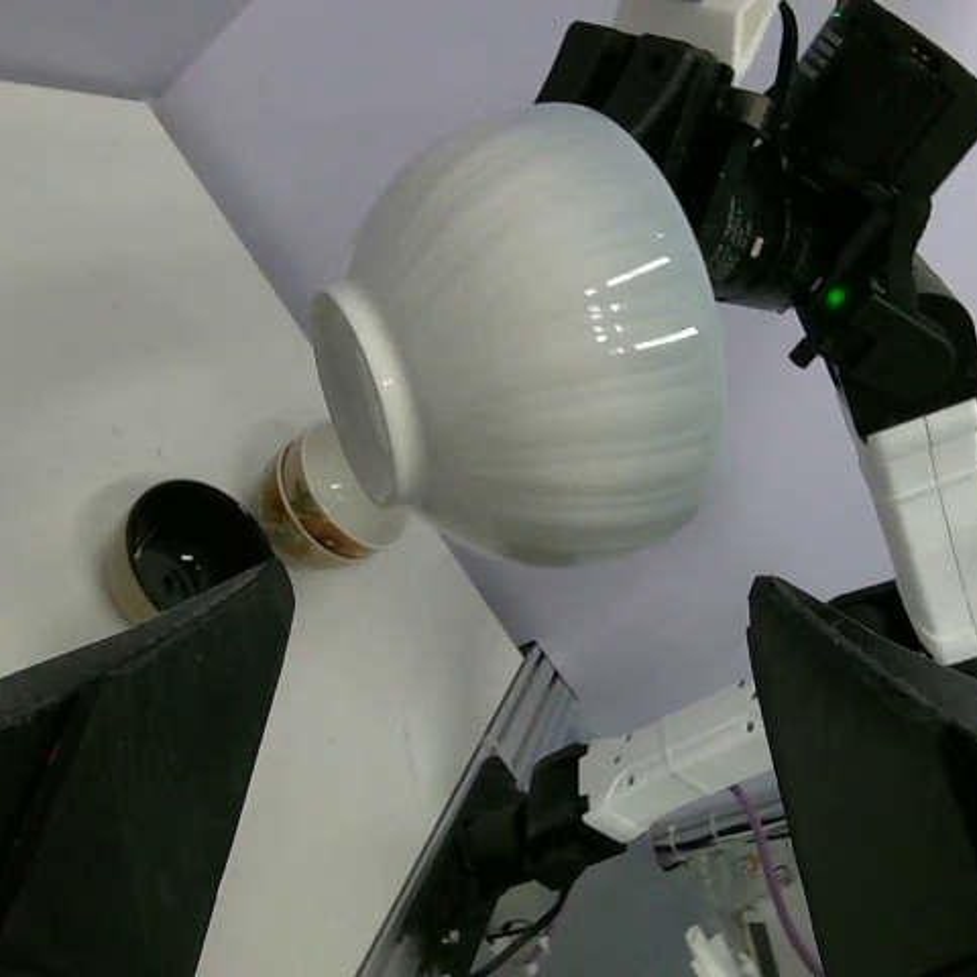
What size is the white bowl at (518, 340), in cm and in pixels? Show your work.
Physical span ≈ 9.7 cm
Edges: (458, 134), (580, 560)
Apparent span = √((580 - 458)² + (560 - 134)²) = 443 px
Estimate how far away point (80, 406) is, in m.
0.557
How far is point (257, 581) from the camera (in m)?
0.133
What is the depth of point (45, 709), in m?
0.079
